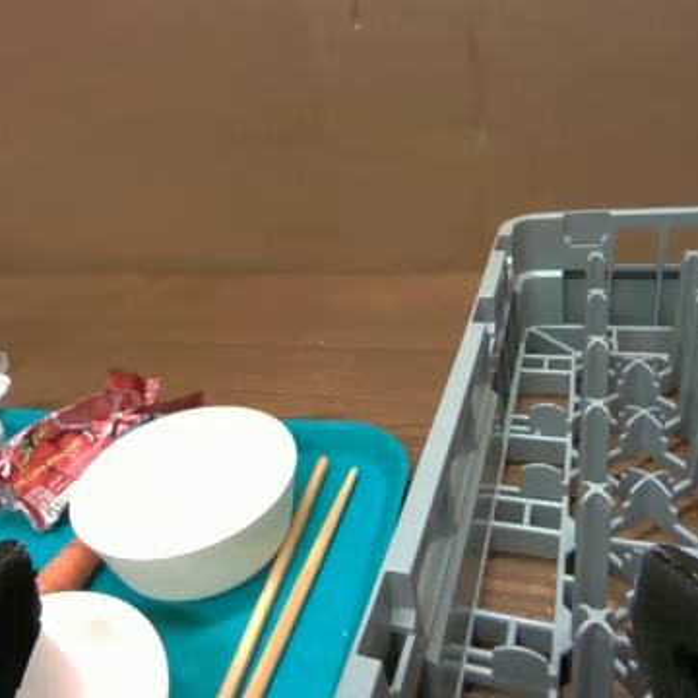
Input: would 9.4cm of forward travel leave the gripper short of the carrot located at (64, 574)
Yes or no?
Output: Yes
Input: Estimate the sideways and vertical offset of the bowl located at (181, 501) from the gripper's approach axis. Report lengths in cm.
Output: left: 8.1, down: 13.9
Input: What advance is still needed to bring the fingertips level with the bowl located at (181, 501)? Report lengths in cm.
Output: 19.3
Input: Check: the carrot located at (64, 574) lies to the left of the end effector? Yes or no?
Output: Yes
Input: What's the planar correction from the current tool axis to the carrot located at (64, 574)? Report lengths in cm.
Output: left: 13.8, down: 16.7
